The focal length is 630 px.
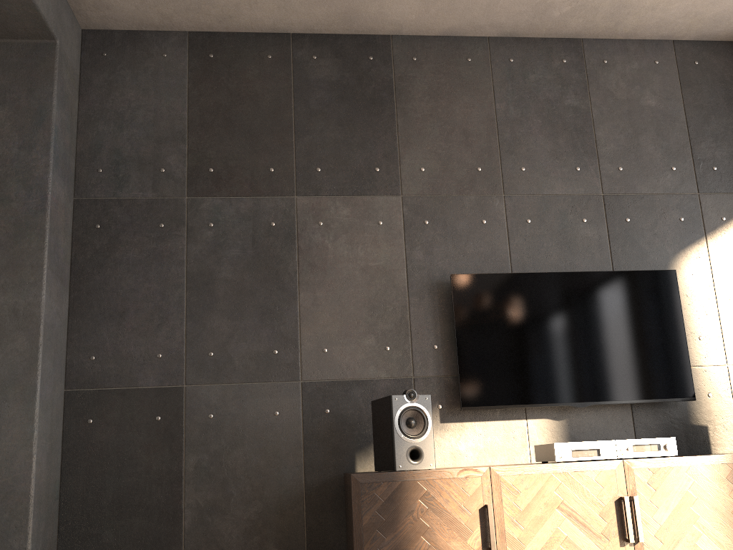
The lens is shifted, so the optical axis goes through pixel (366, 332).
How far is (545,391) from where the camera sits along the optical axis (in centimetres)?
327

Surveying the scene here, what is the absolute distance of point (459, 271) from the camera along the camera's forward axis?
11.3ft

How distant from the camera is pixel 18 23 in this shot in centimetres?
306

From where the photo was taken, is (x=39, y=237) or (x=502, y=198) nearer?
(x=39, y=237)

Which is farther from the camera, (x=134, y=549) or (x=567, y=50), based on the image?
(x=567, y=50)

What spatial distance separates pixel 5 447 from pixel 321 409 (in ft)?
4.71

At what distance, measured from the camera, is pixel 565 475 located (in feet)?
9.02

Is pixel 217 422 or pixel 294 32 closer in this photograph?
pixel 217 422

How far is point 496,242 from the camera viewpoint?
3.51m

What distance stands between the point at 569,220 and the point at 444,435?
1.42 meters

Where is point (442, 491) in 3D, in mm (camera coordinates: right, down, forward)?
(324, 674, 2685)

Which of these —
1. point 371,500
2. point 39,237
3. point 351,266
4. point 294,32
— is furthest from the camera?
point 294,32

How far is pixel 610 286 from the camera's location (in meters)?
3.43

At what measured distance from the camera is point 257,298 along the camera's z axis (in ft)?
10.9

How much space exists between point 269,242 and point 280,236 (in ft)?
0.23

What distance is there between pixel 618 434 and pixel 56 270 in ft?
9.78

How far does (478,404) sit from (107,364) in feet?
6.20

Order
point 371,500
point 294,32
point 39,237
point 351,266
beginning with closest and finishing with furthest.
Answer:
point 371,500 → point 39,237 → point 351,266 → point 294,32

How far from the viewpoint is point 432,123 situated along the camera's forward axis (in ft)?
11.9

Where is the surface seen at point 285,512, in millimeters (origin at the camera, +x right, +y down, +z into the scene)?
(-400, 882, 3109)

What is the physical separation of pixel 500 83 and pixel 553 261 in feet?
3.67

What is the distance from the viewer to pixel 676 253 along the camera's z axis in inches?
142

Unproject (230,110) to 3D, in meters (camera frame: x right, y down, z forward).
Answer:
(-0.76, -1.24, 3.53)
